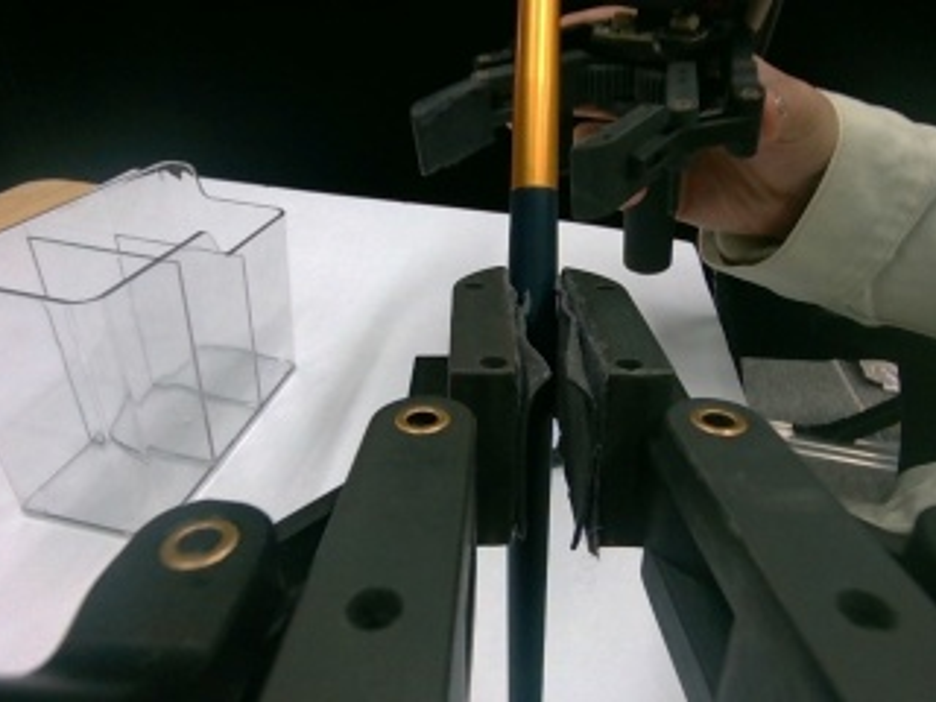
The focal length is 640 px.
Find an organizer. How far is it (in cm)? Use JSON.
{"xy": [109, 311], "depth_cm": 18.9}
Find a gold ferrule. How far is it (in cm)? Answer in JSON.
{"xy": [536, 71], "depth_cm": 9.8}
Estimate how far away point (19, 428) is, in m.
0.215
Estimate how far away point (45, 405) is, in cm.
20.8
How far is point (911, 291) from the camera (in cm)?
32.1
